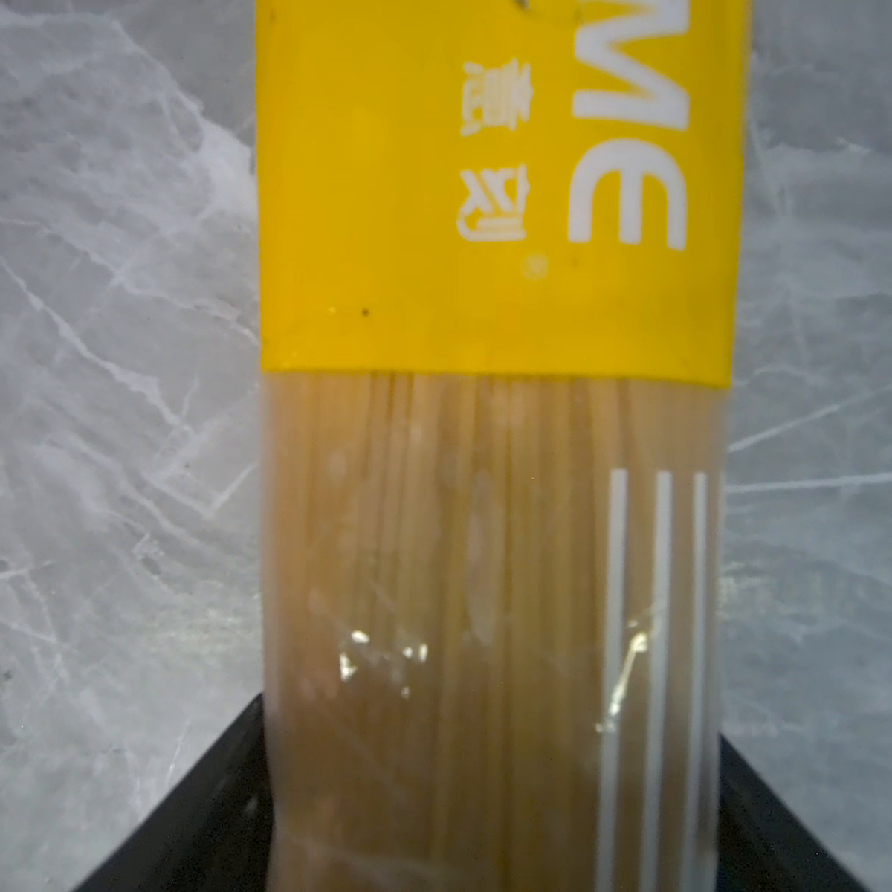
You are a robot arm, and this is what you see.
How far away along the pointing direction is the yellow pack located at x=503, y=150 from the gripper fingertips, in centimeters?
1.2 cm
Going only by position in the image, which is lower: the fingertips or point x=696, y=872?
point x=696, y=872
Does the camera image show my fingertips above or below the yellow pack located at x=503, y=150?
below
